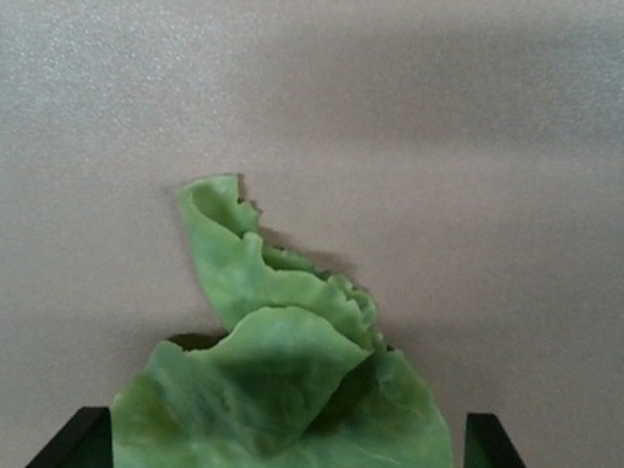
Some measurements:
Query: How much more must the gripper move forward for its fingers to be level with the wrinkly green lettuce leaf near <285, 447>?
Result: ~8 mm
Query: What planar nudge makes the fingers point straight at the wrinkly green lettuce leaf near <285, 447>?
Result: 2 mm to the left; 5 mm down
